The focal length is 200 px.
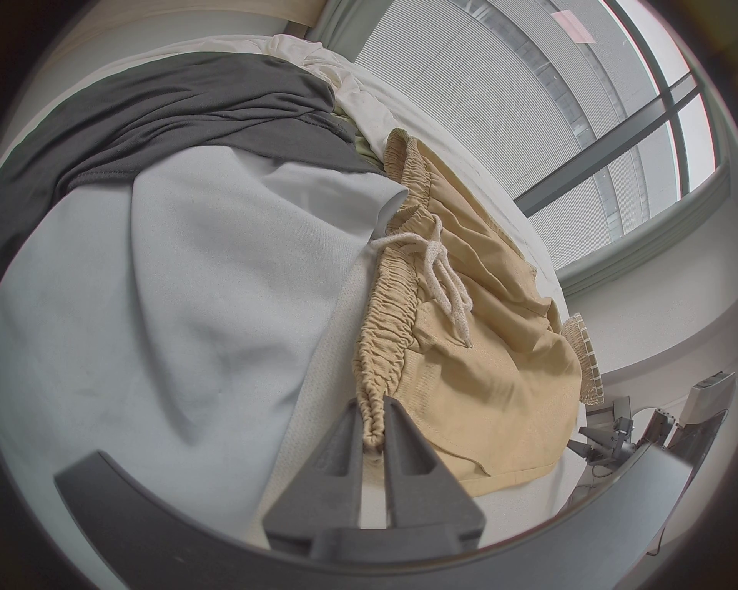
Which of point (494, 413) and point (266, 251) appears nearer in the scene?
point (266, 251)

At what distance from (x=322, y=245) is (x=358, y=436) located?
0.092 metres

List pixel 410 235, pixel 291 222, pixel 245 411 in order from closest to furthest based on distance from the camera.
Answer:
1. pixel 245 411
2. pixel 291 222
3. pixel 410 235

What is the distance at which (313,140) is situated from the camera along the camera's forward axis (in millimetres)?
118

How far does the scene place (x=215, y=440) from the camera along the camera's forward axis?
0.175 feet

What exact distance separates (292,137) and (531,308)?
261 millimetres

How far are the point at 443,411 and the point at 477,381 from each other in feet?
0.126

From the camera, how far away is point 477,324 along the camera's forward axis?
165 mm

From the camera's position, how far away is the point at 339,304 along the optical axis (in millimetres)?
118

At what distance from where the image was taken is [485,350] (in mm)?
145

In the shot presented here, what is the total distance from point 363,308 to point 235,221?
0.284 ft

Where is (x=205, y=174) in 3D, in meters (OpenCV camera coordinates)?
(-0.076, -0.056, 0.067)

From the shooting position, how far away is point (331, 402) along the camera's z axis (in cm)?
9.3

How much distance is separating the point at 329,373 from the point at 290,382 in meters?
0.023

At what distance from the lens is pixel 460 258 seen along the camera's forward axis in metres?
0.161

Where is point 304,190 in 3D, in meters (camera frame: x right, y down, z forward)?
(-0.038, -0.063, 0.107)

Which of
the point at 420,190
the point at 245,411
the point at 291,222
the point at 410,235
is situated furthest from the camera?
the point at 420,190

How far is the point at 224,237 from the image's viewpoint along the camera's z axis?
7.1 cm

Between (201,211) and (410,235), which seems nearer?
(201,211)

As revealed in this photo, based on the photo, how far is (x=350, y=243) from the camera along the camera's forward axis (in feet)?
0.404

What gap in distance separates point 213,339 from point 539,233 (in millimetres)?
1770

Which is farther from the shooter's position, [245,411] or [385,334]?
[385,334]

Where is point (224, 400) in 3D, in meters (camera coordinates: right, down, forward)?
(-0.055, 0.041, 0.060)
